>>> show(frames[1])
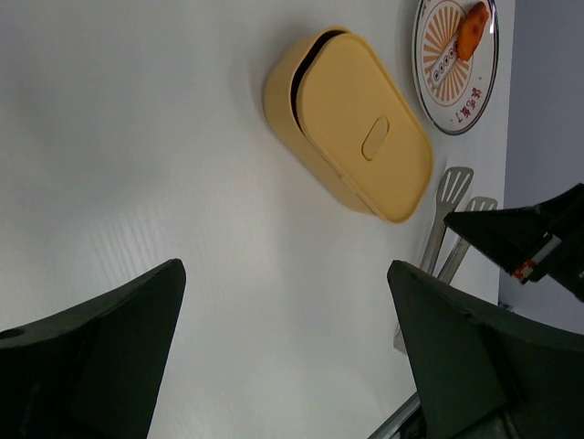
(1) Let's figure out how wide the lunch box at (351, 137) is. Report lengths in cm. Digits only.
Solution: 11.1
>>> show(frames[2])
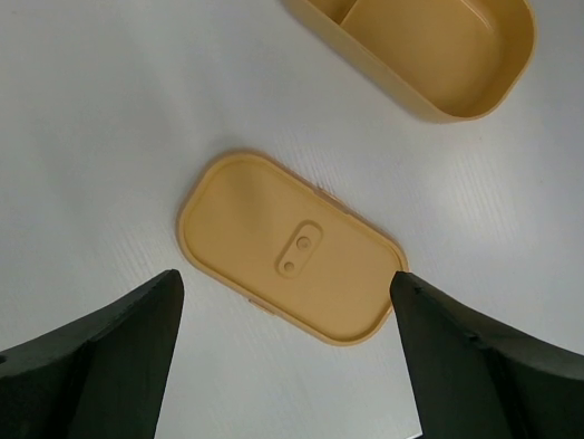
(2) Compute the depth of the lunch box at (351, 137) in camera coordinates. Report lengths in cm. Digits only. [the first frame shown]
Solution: 31.0
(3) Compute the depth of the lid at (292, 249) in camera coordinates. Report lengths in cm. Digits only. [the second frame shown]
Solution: 33.7
